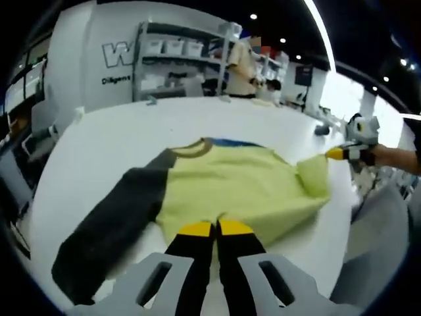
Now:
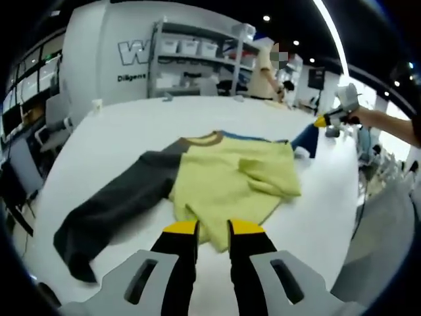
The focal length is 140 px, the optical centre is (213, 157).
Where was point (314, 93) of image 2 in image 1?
[301, 90]
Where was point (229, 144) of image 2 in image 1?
[218, 153]
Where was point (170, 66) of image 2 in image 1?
[154, 66]
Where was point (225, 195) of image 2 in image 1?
[218, 214]
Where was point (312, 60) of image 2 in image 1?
[298, 57]
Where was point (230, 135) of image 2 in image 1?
[219, 142]
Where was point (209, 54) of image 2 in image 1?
[194, 53]
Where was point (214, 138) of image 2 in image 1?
[202, 147]
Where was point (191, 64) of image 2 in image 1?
[176, 64]
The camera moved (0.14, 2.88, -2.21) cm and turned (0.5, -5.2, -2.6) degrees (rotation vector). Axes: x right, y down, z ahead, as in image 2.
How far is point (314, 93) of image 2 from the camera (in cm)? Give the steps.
Match in image 1: (301, 90)
Lens distortion: too large to triangulate
Estimated depth ≈ 356.8 cm
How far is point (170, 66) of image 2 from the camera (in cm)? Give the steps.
Match in image 1: (154, 66)
Lens distortion: too large to triangulate
Estimated depth ≈ 213.9 cm
